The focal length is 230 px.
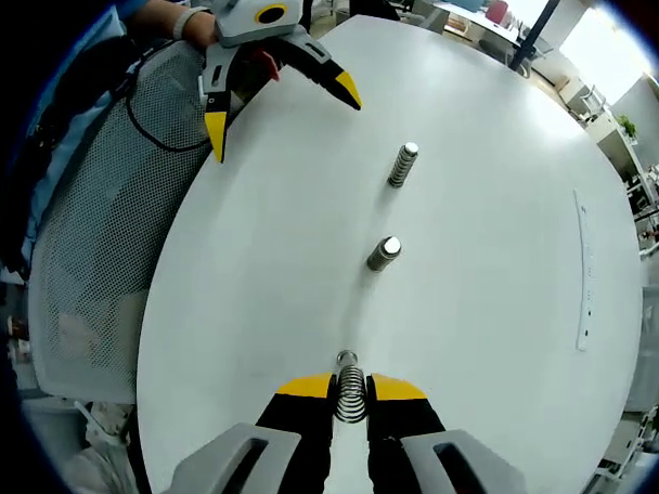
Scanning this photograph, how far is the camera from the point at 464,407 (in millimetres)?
161

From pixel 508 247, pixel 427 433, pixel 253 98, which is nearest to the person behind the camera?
pixel 427 433

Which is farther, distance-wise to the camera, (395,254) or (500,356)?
(500,356)

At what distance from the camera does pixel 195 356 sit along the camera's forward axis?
0.178 metres

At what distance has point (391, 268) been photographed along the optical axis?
0.202m

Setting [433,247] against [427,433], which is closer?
[427,433]

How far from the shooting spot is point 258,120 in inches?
10.04

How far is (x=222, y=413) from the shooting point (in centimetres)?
16.3

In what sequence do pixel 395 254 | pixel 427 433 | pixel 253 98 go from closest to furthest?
1. pixel 427 433
2. pixel 395 254
3. pixel 253 98

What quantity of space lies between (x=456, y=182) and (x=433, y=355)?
0.624 feet

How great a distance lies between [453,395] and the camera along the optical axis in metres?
0.166

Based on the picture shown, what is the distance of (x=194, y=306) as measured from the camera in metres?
0.192

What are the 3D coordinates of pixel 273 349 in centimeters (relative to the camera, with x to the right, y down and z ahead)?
(-5.0, 8.8, 18.2)

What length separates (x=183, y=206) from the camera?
0.728ft

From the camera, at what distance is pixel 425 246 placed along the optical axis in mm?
208

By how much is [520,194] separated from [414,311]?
231mm

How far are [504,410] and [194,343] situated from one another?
0.346 metres

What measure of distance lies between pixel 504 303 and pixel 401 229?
0.469 ft

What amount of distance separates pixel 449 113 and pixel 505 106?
0.615ft

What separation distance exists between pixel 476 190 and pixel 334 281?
198 mm

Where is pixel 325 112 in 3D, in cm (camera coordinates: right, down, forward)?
(-0.7, -17.2, 25.7)

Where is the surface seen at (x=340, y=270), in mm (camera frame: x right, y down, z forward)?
(10, 21, 202)

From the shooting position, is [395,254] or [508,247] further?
[508,247]
